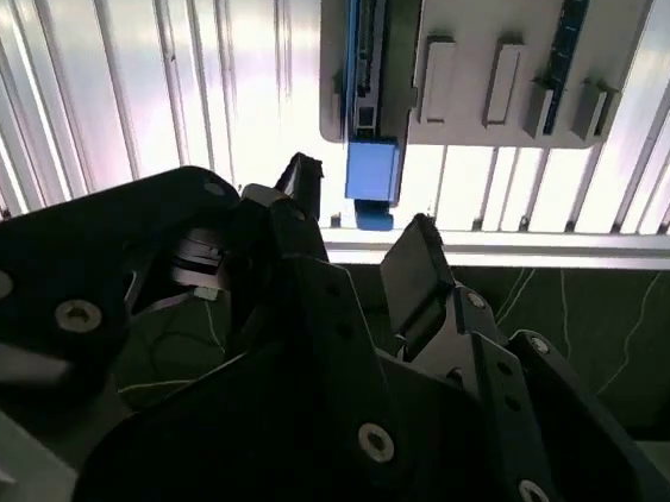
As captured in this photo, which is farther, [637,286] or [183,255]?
[637,286]

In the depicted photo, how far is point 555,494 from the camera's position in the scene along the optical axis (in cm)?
7.3

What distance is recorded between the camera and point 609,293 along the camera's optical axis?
4.936ft

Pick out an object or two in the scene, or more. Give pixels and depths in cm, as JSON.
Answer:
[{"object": "disk", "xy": [373, 73], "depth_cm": 17.8}, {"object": "holder", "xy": [524, 26], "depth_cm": 30.1}]

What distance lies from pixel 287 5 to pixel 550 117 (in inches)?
7.50

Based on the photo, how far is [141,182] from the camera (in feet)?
0.321

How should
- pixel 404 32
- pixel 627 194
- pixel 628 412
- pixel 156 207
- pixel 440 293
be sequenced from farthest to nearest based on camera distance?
pixel 628 412 → pixel 627 194 → pixel 404 32 → pixel 440 293 → pixel 156 207

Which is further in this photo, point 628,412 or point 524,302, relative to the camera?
point 628,412

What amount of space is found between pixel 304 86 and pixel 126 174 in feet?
0.521

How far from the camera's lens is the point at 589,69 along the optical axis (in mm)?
317

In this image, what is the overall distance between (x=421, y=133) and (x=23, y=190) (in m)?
0.322

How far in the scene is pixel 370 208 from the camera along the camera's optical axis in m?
0.207

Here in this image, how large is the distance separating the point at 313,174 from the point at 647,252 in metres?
0.395

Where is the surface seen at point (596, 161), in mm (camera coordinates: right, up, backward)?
(205, 70, -366)

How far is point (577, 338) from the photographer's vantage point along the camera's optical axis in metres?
1.608

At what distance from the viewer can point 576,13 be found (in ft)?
0.922

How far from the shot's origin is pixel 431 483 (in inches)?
2.84

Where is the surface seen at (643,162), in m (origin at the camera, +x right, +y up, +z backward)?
(0.243, 0.070, -0.368)
